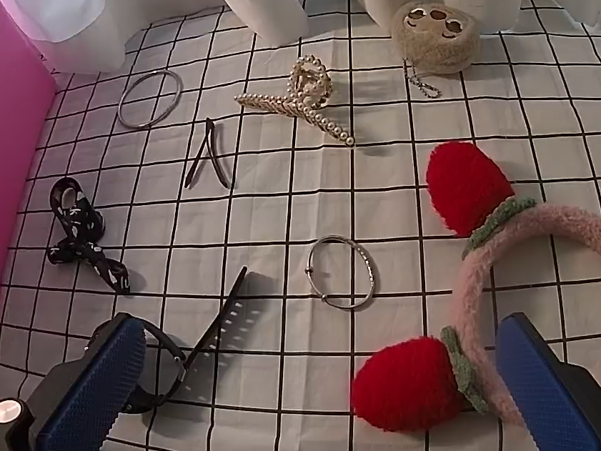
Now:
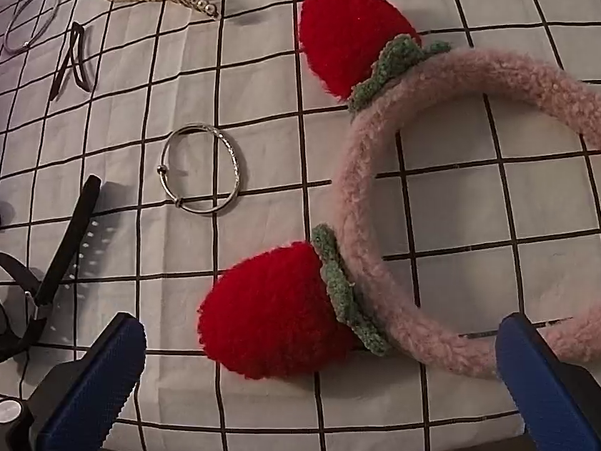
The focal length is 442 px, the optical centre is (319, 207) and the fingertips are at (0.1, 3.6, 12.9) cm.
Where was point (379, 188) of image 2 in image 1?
[483, 301]
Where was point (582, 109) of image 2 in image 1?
out of view
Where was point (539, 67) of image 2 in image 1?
[593, 220]
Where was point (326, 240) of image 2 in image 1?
[452, 337]
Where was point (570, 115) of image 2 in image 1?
out of view
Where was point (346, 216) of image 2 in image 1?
[466, 322]
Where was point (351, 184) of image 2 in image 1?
[469, 300]
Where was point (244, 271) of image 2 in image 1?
[391, 356]
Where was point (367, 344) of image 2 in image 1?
[477, 407]
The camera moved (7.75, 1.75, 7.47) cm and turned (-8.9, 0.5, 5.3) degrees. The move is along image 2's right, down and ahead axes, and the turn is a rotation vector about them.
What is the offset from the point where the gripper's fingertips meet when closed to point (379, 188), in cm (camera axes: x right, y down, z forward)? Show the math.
Same point in image 1: (483, 301)
Lens distortion: too large to triangulate
Estimated depth ≈ 20.7 cm
Right of the camera = (x - centre x) × depth / focal length = (379 - 319) × 20.7 / 442 = 2.8 cm
Down from the camera = (y - centre y) × depth / focal length = (188 - 207) × 20.7 / 442 = -0.9 cm
From the fingertips = (right, down, depth) - fingertips = (2.8, -0.9, 20.7) - (0.1, 3.6, 12.9) = (2.7, -4.5, 7.8) cm
Between the fingers? no
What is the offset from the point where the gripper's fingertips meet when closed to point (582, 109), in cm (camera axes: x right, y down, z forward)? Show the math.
Same point in image 1: out of view, so can't triangulate
Estimated depth ≈ 17.5 cm
Right of the camera ≈ 12.2 cm
Down from the camera ≈ -4.5 cm
From the fingertips = (right, down, depth) - fingertips = (12.2, -4.5, 17.5) - (0.1, 3.6, 12.9) = (12.1, -8.1, 4.6) cm
Between the fingers? no
